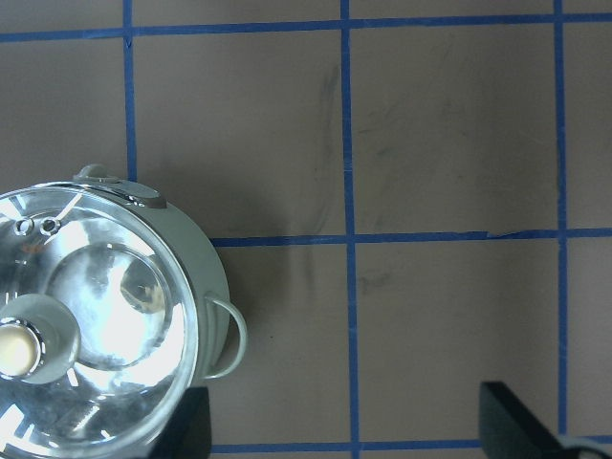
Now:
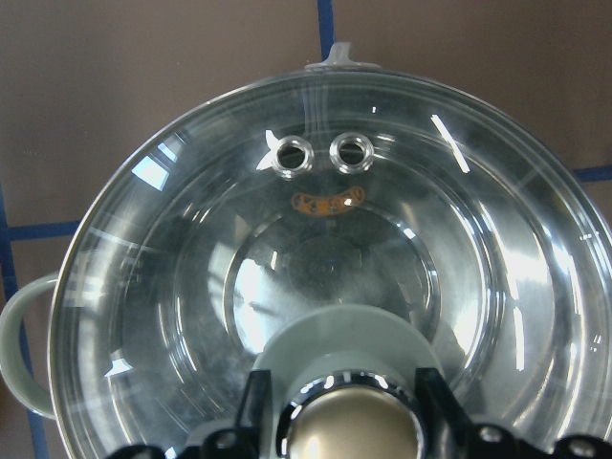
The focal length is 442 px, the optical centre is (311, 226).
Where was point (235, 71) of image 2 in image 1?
[75, 163]
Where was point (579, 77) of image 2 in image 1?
[286, 179]
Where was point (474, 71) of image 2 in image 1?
[221, 171]
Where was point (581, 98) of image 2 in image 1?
[288, 192]
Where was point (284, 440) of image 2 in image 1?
out of view
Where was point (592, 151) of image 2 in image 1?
[295, 225]
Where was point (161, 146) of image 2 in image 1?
out of view
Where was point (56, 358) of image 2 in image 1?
out of view
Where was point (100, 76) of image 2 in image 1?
out of view
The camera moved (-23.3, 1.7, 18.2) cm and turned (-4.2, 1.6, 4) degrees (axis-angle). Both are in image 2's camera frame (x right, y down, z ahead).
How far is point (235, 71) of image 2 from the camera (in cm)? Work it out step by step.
Match in image 1: (75, 163)
Lens distortion: small
Without the rotation = (75, 163) rotated by (4.2, -1.6, -4) degrees = (51, 146)
Parallax in x = 51 - 235 = -184 px
Pixels from centre = 51 - 311 = -260 px
Depth = (focal length * move right - pixels from centre * move ahead) / parallax = (442 * (-23.3) - (-260) * 18.2) / (-184) = (-10298.6 - (-4732)) / (-184) = -5566.6 / (-184) = 30.3 cm
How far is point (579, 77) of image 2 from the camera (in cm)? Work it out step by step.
Match in image 1: (286, 179)
Lens distortion: small
Without the rotation = (286, 179) rotated by (4.2, -1.6, -4) degrees = (269, 148)
Parallax in x = 269 - 579 = -310 px
Pixels from centre = 269 - 311 = -42 px
Depth = (focal length * move right - pixels from centre * move ahead) / parallax = (442 * (-23.3) - (-42) * 18.2) / (-310) = (-10298.6 - (-764.4)) / (-310) = -9534.2 / (-310) = 30.8 cm
